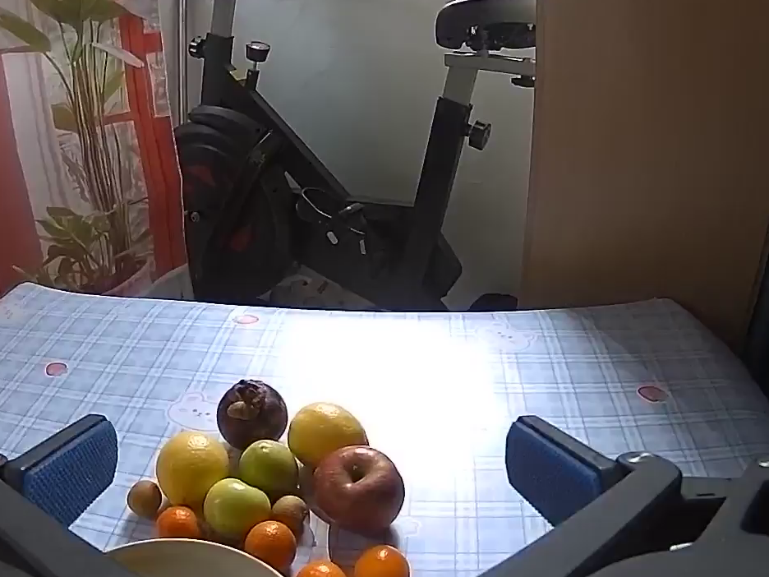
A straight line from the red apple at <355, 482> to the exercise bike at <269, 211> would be one hundred six centimetres long.
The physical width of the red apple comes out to six centimetres.
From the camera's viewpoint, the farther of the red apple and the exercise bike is the exercise bike.
